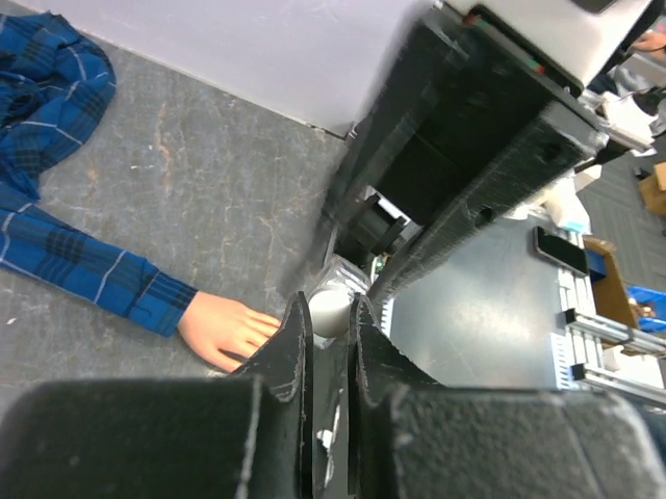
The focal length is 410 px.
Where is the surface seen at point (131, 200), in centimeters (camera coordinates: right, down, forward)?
(-30.6, -7.5, 59.7)

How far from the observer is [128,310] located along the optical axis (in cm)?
48.4

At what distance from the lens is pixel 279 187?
706 mm

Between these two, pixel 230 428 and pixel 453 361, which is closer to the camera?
pixel 230 428

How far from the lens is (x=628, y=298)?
1.422m

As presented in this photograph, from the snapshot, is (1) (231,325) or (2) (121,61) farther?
(2) (121,61)

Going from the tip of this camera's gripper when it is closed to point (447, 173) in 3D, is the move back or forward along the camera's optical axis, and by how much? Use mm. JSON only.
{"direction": "forward", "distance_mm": 30}

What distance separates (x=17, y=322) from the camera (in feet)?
1.567

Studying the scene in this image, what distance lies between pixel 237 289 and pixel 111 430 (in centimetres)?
58.0

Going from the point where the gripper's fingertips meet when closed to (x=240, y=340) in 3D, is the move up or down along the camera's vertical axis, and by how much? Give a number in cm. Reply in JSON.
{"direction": "down", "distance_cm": 9.8}

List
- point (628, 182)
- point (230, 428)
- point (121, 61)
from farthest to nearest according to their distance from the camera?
point (628, 182) > point (121, 61) > point (230, 428)

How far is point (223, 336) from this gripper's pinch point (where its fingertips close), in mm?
413

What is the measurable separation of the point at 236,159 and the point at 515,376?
0.611 metres

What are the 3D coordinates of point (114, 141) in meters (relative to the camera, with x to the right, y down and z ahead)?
(-0.350, -0.171, 0.632)

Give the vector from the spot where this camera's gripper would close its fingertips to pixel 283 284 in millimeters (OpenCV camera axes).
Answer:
(-83, 32, 476)

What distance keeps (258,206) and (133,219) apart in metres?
0.188

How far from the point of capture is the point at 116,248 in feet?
1.658

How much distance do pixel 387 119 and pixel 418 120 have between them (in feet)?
0.040

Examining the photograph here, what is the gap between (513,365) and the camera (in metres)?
0.712

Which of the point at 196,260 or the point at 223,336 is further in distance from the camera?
the point at 196,260

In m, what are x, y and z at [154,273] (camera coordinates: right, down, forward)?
(-0.234, 0.029, 0.515)

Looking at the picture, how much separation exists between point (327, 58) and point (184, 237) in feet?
1.335

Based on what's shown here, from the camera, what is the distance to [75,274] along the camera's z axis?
0.493 meters

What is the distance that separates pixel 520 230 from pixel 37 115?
88.5 centimetres

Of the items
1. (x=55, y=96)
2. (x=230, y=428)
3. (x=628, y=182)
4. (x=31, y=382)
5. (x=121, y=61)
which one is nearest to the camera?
(x=230, y=428)

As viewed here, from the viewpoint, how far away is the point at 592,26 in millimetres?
132

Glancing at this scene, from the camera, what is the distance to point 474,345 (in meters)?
0.701
